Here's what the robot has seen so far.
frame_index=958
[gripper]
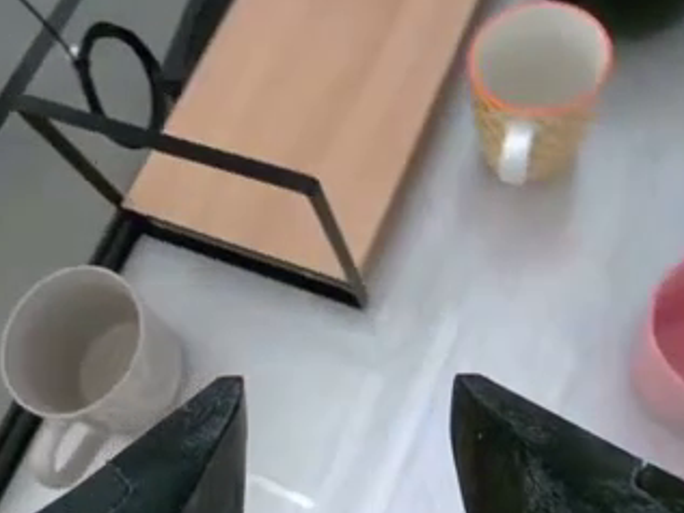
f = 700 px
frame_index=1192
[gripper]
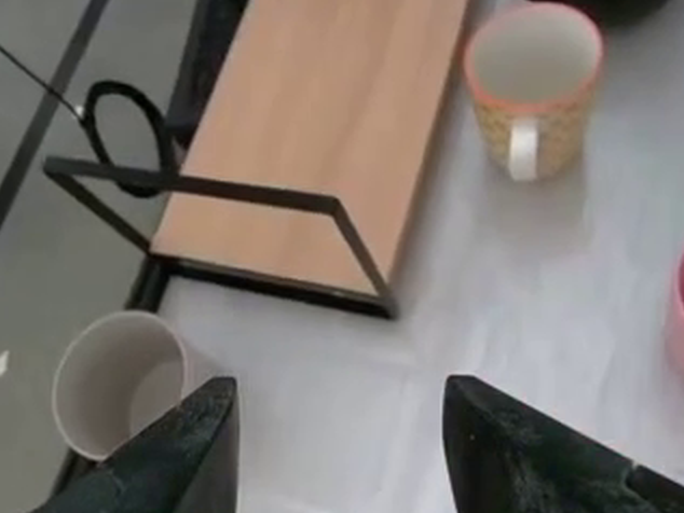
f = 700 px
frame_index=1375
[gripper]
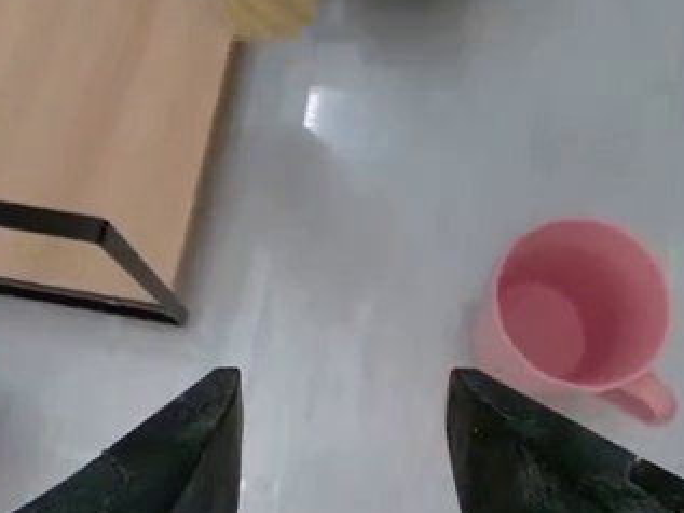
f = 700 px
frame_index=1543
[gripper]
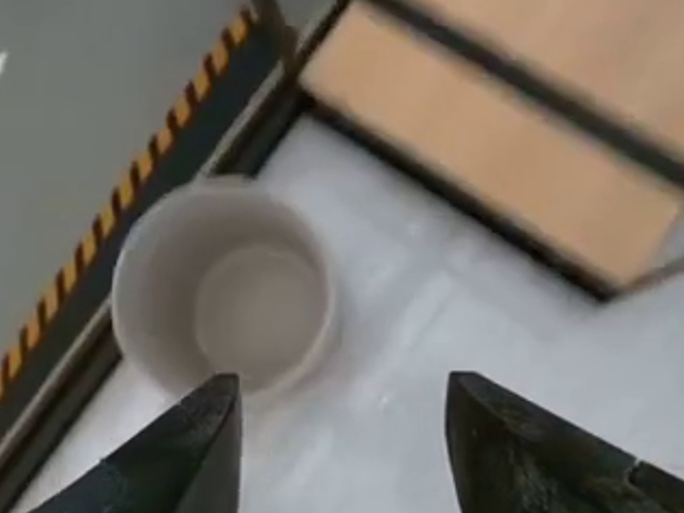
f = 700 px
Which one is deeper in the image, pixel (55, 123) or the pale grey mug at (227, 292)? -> Pixel (55, 123).
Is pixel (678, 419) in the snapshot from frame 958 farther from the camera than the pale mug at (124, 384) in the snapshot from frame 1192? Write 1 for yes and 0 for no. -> 0
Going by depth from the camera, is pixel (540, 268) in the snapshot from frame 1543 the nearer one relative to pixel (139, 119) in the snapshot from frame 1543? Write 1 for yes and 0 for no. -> 1
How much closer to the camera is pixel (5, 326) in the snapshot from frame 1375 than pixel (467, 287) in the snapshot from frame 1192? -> 0.087 metres.
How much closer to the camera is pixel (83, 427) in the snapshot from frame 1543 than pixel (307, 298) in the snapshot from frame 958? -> 0.128 metres.
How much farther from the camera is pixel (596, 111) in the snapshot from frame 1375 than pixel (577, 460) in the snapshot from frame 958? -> 0.419 metres.
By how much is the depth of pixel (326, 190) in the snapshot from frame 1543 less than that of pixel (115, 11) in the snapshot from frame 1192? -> 1.621 metres.
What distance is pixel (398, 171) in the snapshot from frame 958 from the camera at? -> 0.497 metres.
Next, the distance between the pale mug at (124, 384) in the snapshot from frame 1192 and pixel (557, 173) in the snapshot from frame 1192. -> 0.368 metres.
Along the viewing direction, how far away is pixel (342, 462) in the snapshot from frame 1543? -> 0.378 metres.
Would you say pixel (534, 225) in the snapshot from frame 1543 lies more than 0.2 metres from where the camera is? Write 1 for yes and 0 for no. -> 1
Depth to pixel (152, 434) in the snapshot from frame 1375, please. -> 0.079 metres.
